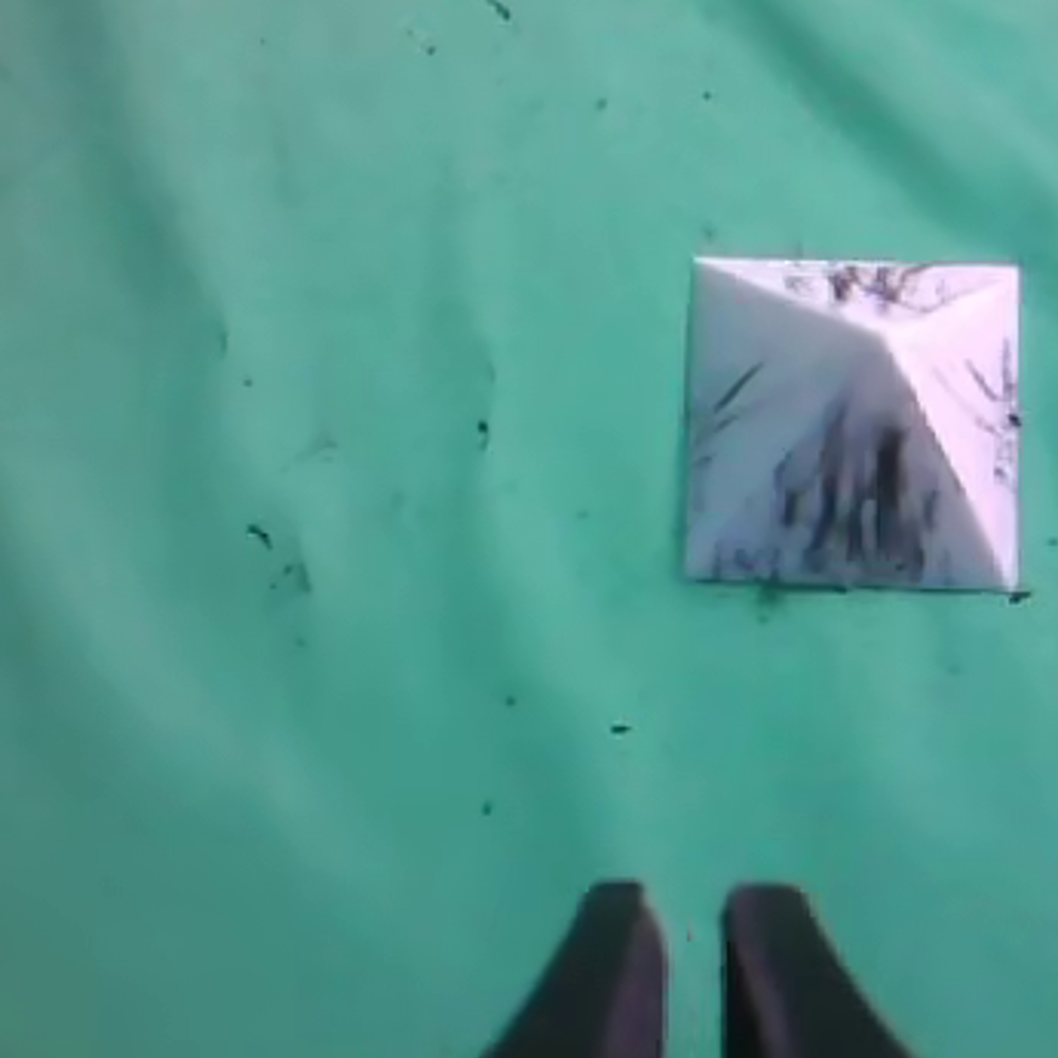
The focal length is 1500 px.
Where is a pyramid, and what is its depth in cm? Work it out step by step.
Position in the image: (854, 406)
Endpoints: (687, 421), (1015, 427)
Apparent size = sqrt((1015 - 687)^2 + (427 - 421)^2) = 328 px
Actual size ≈ 6.1 cm
Distance from the camera = focal length * actual size / apparent size = 1500 * 6.1 / 328 = 27.9 cm
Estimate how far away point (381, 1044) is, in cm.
27.1
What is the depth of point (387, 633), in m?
0.281
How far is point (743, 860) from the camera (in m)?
0.274
